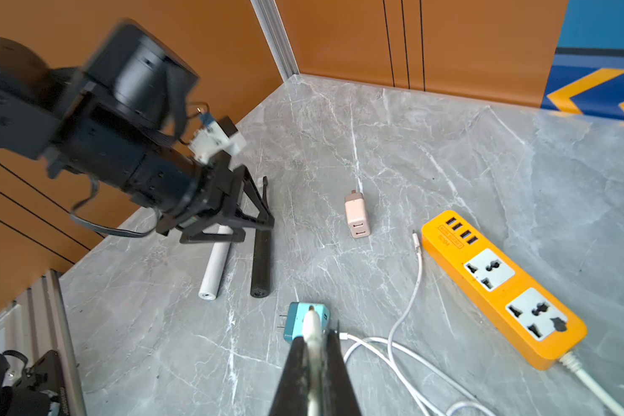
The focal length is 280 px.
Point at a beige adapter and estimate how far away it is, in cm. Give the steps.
Position in the image: (355, 203)
Opposite edges: (351, 192), (361, 237)
Size in the image = √((361 − 351)² + (237 − 192)²) = 46 px
Actual size ≈ 6.0 cm
Depth = focal length × actual size / size in the image = 280 × 6.0 / 46 = 36.5 cm
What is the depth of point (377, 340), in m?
0.307
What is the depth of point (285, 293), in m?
0.383
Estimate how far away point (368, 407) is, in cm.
27.6
